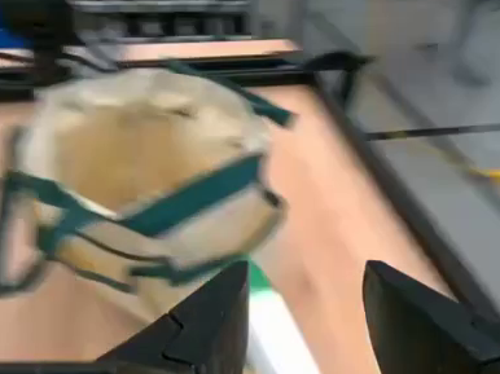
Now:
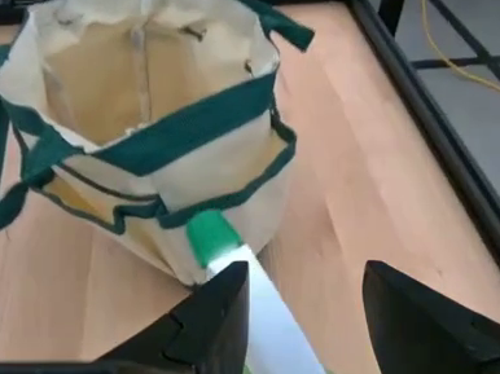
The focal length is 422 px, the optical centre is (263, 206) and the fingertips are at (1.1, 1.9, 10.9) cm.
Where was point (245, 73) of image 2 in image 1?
[235, 148]
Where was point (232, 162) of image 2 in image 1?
[229, 225]
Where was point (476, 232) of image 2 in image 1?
[443, 280]
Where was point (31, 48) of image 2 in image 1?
[47, 128]
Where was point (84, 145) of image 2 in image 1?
[103, 213]
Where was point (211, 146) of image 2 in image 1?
[214, 212]
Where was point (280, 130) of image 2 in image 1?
[268, 197]
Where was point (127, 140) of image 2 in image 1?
[147, 207]
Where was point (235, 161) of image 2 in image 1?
[231, 224]
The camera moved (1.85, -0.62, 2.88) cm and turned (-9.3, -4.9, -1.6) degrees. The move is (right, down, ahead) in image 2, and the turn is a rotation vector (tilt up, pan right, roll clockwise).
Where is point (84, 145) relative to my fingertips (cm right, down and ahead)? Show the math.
Same point in image 1: (103, 213)
Lens distortion: small
With the camera's turn undone = (103, 213) rotated by (9.3, 4.9, 1.6) degrees = (142, 141)
Shift in x = 142 - 84 = 58 px
Pixels from centre = 142 - 263 = -121 px
Depth = (focal length · move right - pixels from centre · move ahead) / shift = (422 · 1.85 - (-121) · 2.88) / 58 = (780.7 - (-348.48)) / 58 = 1129.18 / 58 = 19.5 cm
Right of the camera = (x - centre x) · depth / focal length = (84 - 263) · 19.5 / 422 = -8.3 cm
Down from the camera = (y - centre y) · depth / focal length = (145 - 206) · 19.5 / 422 = -2.8 cm
Offset = (right, down, depth) - fingertips = (-8.3, -2.8, 19.5) - (1.1, 1.9, 10.9) = (-9.4, -4.7, 8.6) cm
Would closing now pinch that exact spot? no
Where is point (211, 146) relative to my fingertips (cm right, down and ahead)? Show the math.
Same point in image 1: (214, 212)
Lens distortion: small
With the camera's turn undone = (214, 212) rotated by (9.3, 4.9, 1.6) degrees = (251, 142)
Shift in x = 251 - 211 = 40 px
Pixels from centre = 251 - 263 = -12 px
Depth = (focal length · move right - pixels from centre · move ahead) / shift = (422 · 1.85 - (-12) · 2.88) / 40 = (780.7 - (-34.56)) / 40 = 815.26 / 40 = 20.4 cm
Right of the camera = (x - centre x) · depth / focal length = (211 - 263) · 20.4 / 422 = -2.5 cm
Down from the camera = (y - centre y) · depth / focal length = (146 - 206) · 20.4 / 422 = -2.9 cm
Offset = (right, down, depth) - fingertips = (-2.5, -2.9, 20.4) - (1.1, 1.9, 10.9) = (-3.6, -4.8, 9.5) cm
Would closing now pinch that exact spot? no
